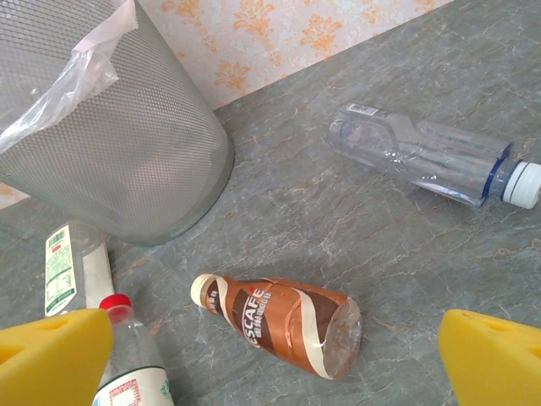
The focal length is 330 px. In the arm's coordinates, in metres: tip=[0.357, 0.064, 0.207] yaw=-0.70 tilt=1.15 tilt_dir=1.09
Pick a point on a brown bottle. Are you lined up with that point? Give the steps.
Brown bottle: pixel (307, 325)
Going straight down, the gripper lands at: (398, 396)
Offset right in the picture ≈ -0.040 m
Offset up in the picture ≈ 0.038 m
Picture right, in the arm's axes = (cos(yaw), sin(yaw)) = (cos(-0.70), sin(-0.70)) = (0.765, -0.644)
Picture up, in the arm's axes = (-sin(yaw), cos(yaw)) = (0.644, 0.765)
Move = offset right × picture right + offset up × picture up = -0.040 × (0.765, -0.644) + 0.038 × (0.644, 0.765) = (-0.006, 0.055) m
Target = tip + move = (0.357, 0.064) + (-0.006, 0.055) = (0.351, 0.119) m
Length of the move = √((-0.006)² + 0.055²) = 0.055 m
Lined up (within 0.02 m)? 0.055 ≥ 0.02, so no
